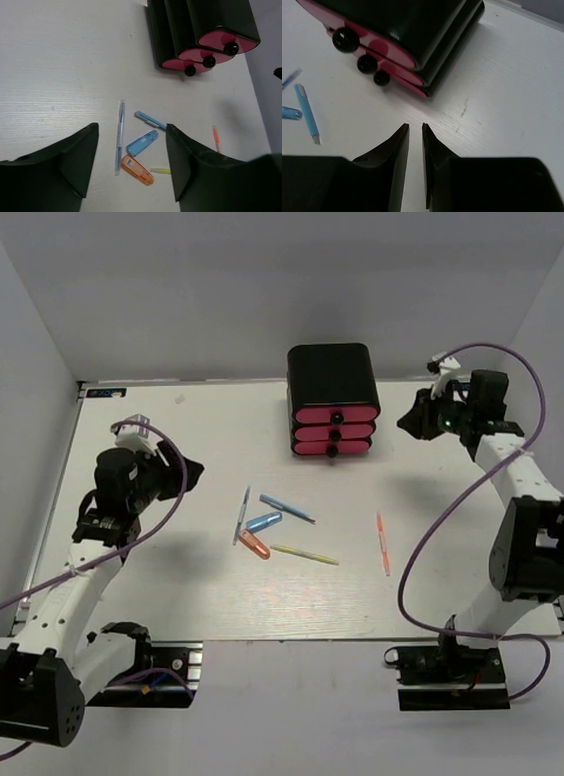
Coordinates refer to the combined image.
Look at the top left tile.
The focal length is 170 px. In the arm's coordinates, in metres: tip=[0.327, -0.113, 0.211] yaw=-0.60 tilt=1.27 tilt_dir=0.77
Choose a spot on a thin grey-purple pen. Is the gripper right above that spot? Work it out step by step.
Thin grey-purple pen: pixel (119, 137)
Going straight down, the gripper lands at: (74, 146)
Error right in the image: about 0.085 m
Error up in the image: about 0.024 m
Image right, in the arm's axes = (cos(yaw), sin(yaw)) = (cos(-0.60), sin(-0.60)) = (0.825, -0.565)
Image up, in the arm's axes = (-sin(yaw), cos(yaw)) = (0.565, 0.825)
Move = error right * image right + error up * image up = 0.085 * (0.825, -0.565) + 0.024 * (0.565, 0.825) = (0.084, -0.028) m
Target = tip + move = (0.327, -0.113) + (0.084, -0.028) = (0.411, -0.141) m
Distance to move = sqrt(0.084^2 + (-0.028)^2) = 0.089 m
Lined up (within 0.02 m)? 0.089 >= 0.02, so no
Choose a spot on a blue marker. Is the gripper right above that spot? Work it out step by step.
Blue marker: pixel (142, 143)
Going straight down, the gripper lands at: (74, 146)
Error right in the image: about 0.135 m
Error up in the image: about 0.014 m
Image right, in the arm's axes = (cos(yaw), sin(yaw)) = (cos(-0.60), sin(-0.60)) = (0.825, -0.565)
Image up, in the arm's axes = (-sin(yaw), cos(yaw)) = (0.565, 0.825)
Move = error right * image right + error up * image up = 0.135 * (0.825, -0.565) + 0.014 * (0.565, 0.825) = (0.119, -0.065) m
Target = tip + move = (0.327, -0.113) + (0.119, -0.065) = (0.446, -0.178) m
Distance to move = sqrt(0.119^2 + (-0.065)^2) = 0.136 m
Lined up (within 0.02 m)? 0.136 >= 0.02, so no
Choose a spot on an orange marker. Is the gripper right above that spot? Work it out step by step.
Orange marker: pixel (138, 170)
Going straight down, the gripper lands at: (74, 146)
Error right in the image: about 0.126 m
Error up in the image: about -0.040 m
Image right, in the arm's axes = (cos(yaw), sin(yaw)) = (cos(-0.60), sin(-0.60)) = (0.825, -0.565)
Image up, in the arm's axes = (-sin(yaw), cos(yaw)) = (0.565, 0.825)
Move = error right * image right + error up * image up = 0.126 * (0.825, -0.565) + (-0.040) * (0.565, 0.825) = (0.081, -0.104) m
Target = tip + move = (0.327, -0.113) + (0.081, -0.104) = (0.408, -0.217) m
Distance to move = sqrt(0.081^2 + (-0.104)^2) = 0.132 m
Lined up (within 0.02 m)? 0.132 >= 0.02, so no
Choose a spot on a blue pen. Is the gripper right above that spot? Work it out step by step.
Blue pen: pixel (150, 120)
Going straight down, the gripper lands at: (74, 146)
Error right in the image: about 0.153 m
Error up in the image: about 0.066 m
Image right, in the arm's axes = (cos(yaw), sin(yaw)) = (cos(-0.60), sin(-0.60)) = (0.825, -0.565)
Image up, in the arm's axes = (-sin(yaw), cos(yaw)) = (0.565, 0.825)
Move = error right * image right + error up * image up = 0.153 * (0.825, -0.565) + 0.066 * (0.565, 0.825) = (0.164, -0.032) m
Target = tip + move = (0.327, -0.113) + (0.164, -0.032) = (0.491, -0.145) m
Distance to move = sqrt(0.164^2 + (-0.032)^2) = 0.167 m
Lined up (within 0.02 m)? 0.167 >= 0.02, so no
